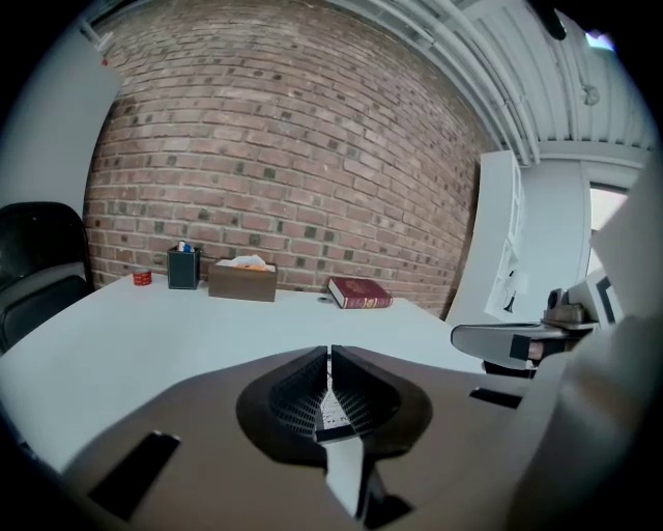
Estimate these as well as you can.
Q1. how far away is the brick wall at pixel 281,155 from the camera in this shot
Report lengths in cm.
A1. 45.7 cm or so.

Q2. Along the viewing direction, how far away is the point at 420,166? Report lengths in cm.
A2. 65.9 cm from the camera.

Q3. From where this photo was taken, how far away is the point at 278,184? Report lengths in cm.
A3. I'd estimate 48.1 cm.

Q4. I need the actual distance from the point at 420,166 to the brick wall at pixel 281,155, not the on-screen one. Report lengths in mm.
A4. Roughly 670 mm.

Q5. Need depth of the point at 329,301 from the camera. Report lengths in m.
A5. Maybe 0.554 m.

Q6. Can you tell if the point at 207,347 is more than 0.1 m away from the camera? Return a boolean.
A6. True

